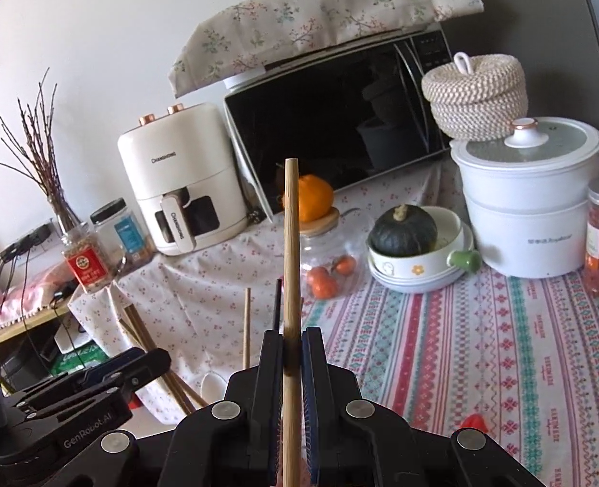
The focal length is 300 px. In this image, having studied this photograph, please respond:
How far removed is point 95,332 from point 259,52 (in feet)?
2.382

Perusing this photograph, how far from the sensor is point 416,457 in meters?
0.065

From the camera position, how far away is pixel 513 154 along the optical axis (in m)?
0.405

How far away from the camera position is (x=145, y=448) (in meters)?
0.070

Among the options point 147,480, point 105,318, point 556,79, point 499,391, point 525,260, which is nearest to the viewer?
point 147,480

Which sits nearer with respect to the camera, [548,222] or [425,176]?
[548,222]

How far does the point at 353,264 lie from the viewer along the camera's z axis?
625 mm

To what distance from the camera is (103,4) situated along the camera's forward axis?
0.713 metres

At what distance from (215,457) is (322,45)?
63.5 centimetres

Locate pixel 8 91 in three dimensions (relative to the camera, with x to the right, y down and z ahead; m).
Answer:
(-0.895, -0.472, 0.735)

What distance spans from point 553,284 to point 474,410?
231 millimetres

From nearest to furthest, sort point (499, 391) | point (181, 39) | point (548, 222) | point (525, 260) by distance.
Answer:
point (499, 391)
point (548, 222)
point (525, 260)
point (181, 39)

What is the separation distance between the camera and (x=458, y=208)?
772 millimetres

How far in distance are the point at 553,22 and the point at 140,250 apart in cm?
101.4

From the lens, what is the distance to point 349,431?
3.07 inches

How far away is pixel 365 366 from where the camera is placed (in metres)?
0.432

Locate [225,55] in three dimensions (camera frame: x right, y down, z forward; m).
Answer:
(-0.123, -0.313, 0.520)

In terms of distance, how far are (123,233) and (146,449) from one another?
0.755 m

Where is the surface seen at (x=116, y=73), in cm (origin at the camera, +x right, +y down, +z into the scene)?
(-50.3, -47.2, 80.1)

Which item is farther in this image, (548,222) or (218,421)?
(548,222)

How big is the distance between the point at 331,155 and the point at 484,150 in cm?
29.9

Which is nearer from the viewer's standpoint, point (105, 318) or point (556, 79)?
point (556, 79)

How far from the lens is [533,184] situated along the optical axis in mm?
356
